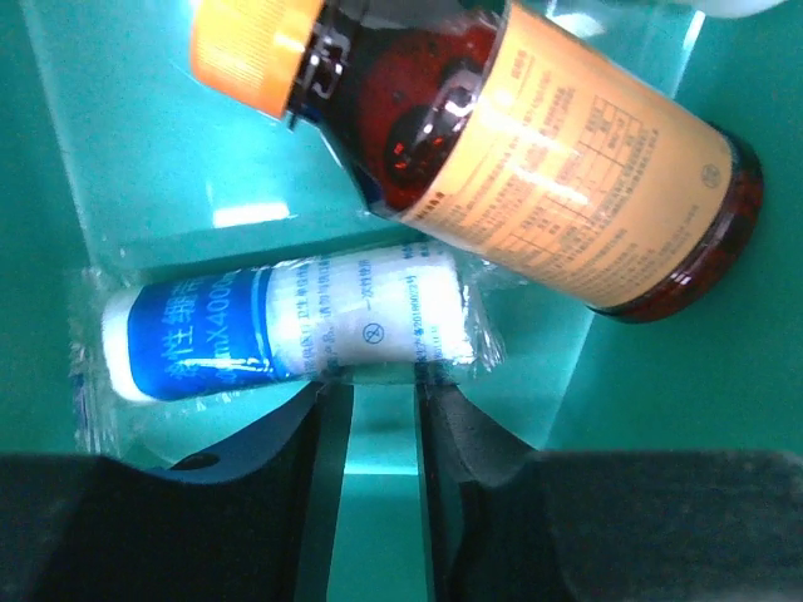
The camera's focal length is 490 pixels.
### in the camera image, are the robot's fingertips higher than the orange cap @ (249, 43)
No.

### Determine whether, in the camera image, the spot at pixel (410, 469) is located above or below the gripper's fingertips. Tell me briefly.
The spot at pixel (410, 469) appears below the gripper's fingertips in the camera image.

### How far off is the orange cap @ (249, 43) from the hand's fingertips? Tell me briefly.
The Euclidean distance from the gripper fingertips to the orange cap @ (249, 43) is 97 millimeters.

